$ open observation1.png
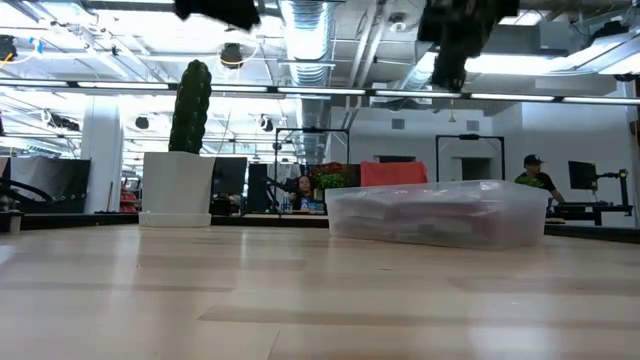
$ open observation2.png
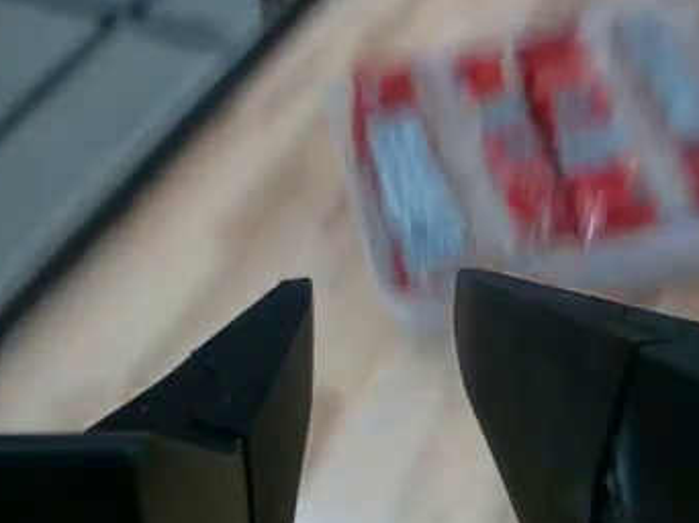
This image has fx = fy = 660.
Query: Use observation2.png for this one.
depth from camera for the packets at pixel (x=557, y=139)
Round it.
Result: About 40 centimeters.
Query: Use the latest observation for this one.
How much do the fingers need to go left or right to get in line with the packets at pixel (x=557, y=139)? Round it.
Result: Right: 13 centimeters.
